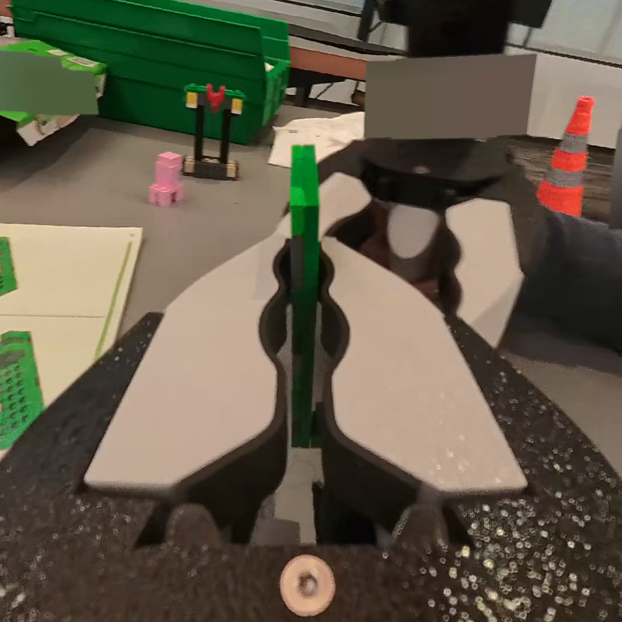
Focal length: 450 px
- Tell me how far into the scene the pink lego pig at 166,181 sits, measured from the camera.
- Its depth is about 357 mm.
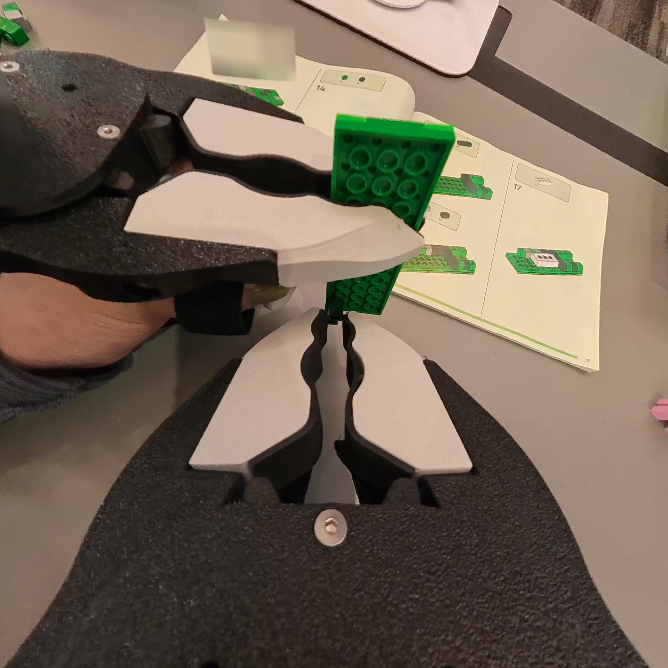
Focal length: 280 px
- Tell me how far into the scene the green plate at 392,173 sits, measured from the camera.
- Its depth is about 85 mm.
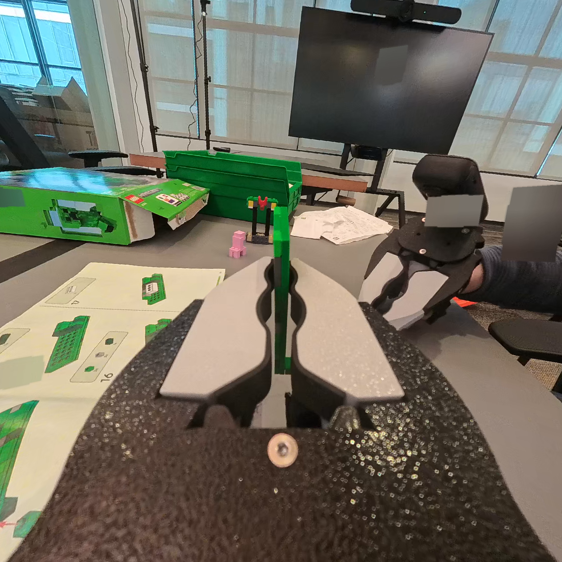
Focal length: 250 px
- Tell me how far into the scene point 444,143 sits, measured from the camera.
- Its depth is about 2551 mm.
